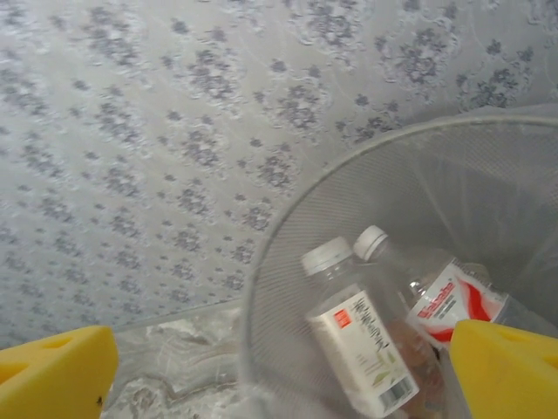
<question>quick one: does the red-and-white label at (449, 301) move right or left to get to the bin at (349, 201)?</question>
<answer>Left</answer>
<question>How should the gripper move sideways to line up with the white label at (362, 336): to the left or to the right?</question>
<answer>Right</answer>
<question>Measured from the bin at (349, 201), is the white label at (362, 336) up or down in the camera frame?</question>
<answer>Down</answer>
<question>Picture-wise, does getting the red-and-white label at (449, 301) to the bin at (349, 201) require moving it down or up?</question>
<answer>Up</answer>
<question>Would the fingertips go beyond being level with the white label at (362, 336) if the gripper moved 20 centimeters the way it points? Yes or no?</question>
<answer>Yes</answer>
